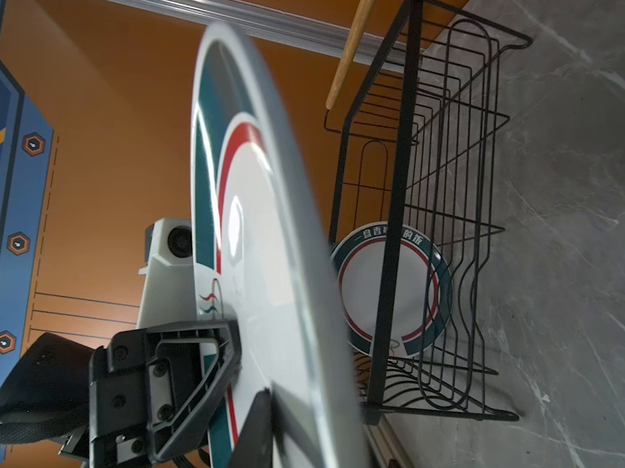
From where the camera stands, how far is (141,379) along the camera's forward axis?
17.7cm

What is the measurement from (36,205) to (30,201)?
1.4 cm

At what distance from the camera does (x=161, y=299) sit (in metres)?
0.212

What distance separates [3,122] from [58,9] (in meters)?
0.246

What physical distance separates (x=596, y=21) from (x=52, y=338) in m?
0.523

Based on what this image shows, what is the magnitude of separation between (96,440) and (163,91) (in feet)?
2.200

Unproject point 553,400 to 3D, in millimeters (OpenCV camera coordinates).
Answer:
(210, 136, 273)

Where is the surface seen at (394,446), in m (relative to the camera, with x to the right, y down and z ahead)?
(0.139, 0.338, 0.529)

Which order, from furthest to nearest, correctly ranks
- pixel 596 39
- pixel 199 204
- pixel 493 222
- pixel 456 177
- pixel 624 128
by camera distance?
pixel 456 177, pixel 493 222, pixel 596 39, pixel 624 128, pixel 199 204

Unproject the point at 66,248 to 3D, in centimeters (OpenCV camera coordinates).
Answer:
(-51.7, 2.8, 64.4)

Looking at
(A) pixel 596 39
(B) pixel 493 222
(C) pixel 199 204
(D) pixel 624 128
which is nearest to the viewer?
(C) pixel 199 204

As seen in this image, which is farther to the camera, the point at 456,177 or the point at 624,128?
the point at 456,177

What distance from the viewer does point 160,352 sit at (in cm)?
17.3

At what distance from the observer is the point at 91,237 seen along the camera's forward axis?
2.133 feet

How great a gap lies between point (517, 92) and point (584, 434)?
0.333 metres

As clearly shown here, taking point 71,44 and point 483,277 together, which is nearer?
point 483,277

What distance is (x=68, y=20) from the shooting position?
0.633 m

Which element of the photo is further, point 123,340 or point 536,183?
point 536,183

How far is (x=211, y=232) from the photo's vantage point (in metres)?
0.166

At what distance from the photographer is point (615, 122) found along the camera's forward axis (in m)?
0.254

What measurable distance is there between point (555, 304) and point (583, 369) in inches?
2.10

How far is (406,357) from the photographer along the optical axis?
428 mm

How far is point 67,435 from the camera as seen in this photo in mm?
219
